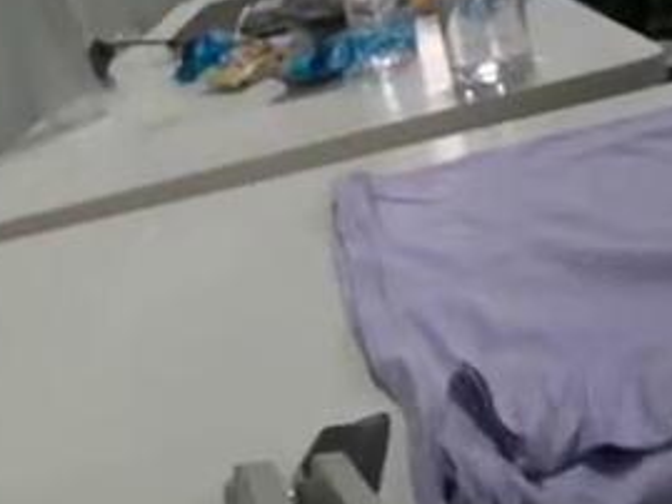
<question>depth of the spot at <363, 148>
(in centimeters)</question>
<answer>59.9 cm</answer>
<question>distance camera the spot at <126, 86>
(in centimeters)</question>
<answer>100.0 cm</answer>
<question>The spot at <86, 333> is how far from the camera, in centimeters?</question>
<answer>42.0 cm</answer>
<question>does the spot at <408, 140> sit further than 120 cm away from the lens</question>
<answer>no</answer>
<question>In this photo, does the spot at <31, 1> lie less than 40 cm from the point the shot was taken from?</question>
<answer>no</answer>
